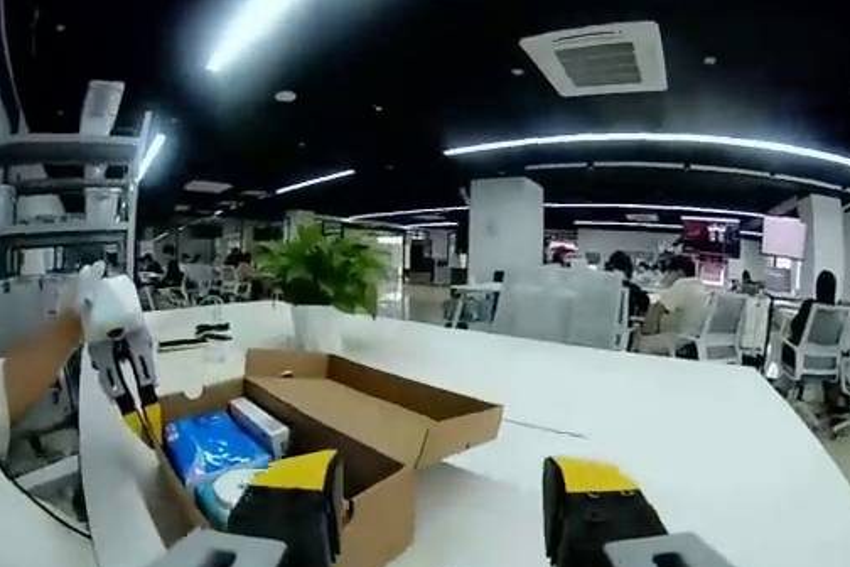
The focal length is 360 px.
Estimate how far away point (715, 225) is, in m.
2.402
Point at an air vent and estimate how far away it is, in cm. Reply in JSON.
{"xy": [599, 56], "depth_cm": 182.9}
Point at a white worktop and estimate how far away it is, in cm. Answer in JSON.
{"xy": [673, 429], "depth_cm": 45.2}
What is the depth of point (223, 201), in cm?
498.4
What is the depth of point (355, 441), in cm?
29.2
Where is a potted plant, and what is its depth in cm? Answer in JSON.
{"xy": [322, 274], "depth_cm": 87.0}
